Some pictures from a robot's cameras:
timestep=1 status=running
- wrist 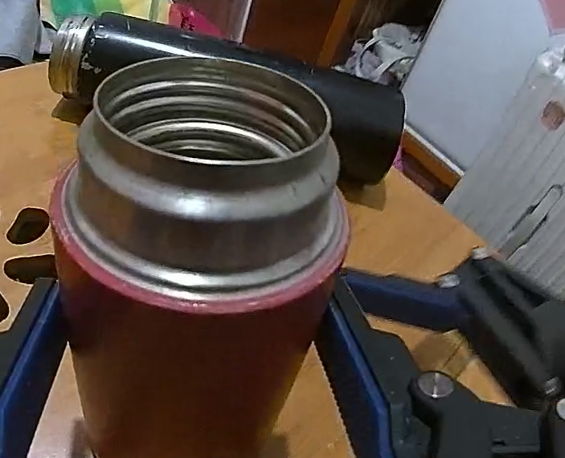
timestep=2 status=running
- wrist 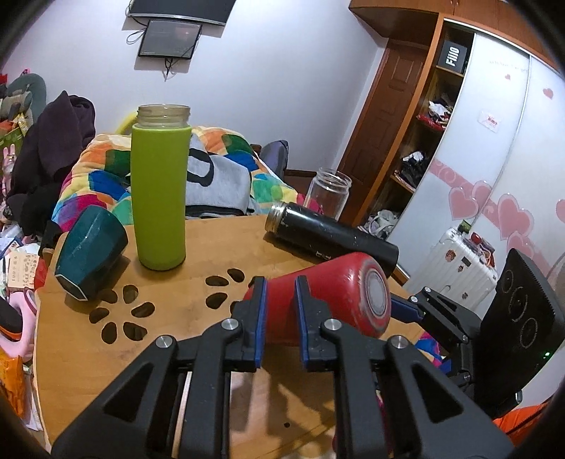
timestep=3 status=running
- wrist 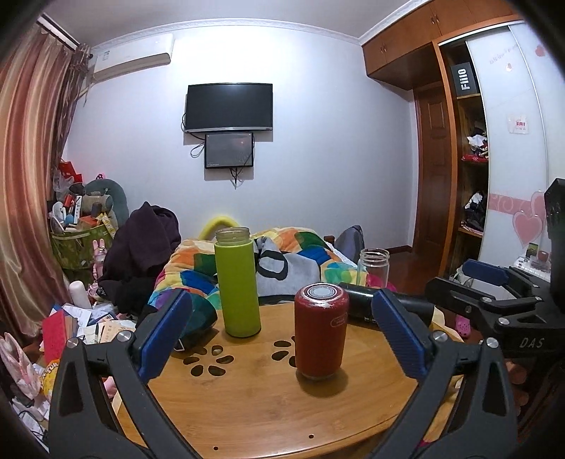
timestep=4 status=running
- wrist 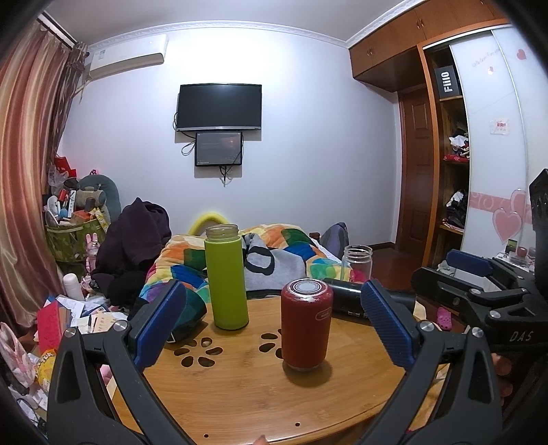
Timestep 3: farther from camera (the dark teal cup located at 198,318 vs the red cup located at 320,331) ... dark teal cup
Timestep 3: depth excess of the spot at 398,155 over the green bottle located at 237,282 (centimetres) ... 181.2
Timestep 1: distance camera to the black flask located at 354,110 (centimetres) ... 27.0
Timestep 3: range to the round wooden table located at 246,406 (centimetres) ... 18.8
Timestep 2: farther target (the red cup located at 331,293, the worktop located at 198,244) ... worktop
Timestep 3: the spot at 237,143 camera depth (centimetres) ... 164.4
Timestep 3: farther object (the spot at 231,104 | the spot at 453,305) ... spot at 231,104
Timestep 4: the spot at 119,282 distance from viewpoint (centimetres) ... 64.0
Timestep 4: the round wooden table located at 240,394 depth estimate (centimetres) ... 19.1
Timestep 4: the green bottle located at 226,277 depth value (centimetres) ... 31.7
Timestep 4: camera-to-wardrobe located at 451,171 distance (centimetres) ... 118.1
